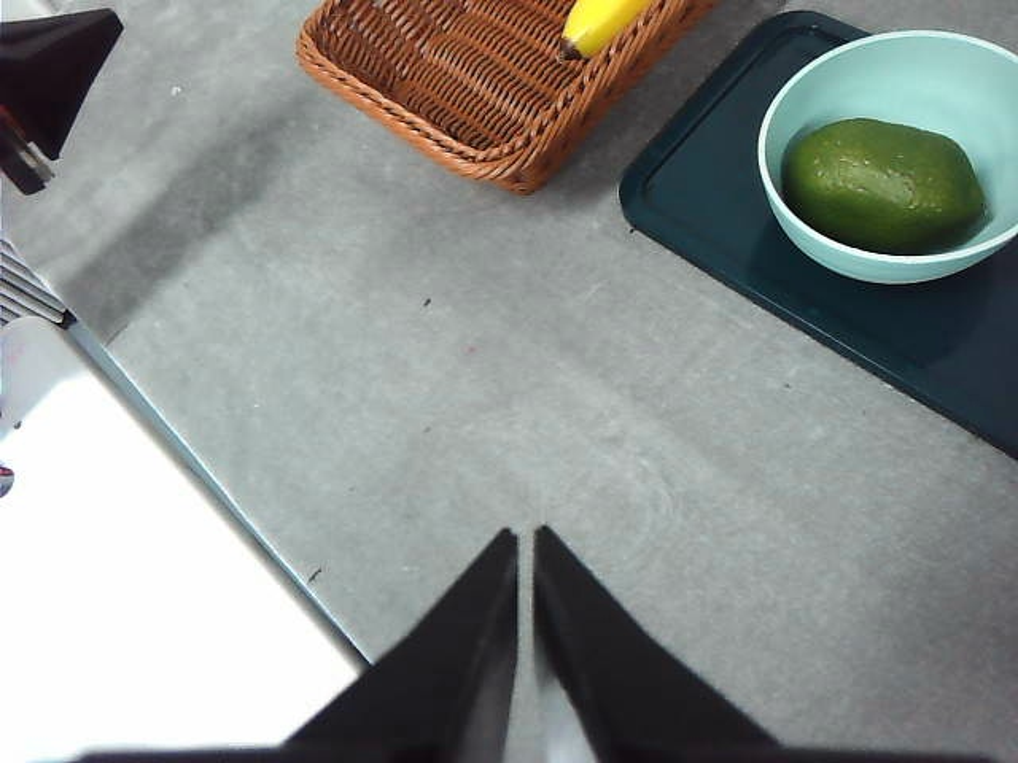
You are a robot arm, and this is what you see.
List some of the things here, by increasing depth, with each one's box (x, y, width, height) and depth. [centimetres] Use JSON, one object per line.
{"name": "green avocado", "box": [783, 118, 203, 136], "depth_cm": 30.9}
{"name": "dark tray", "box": [620, 11, 398, 447], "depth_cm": 32.6}
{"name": "light blue bowl", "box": [757, 32, 261, 251], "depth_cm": 33.2}
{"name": "brown wicker basket", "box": [297, 0, 419, 194], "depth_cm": 45.3}

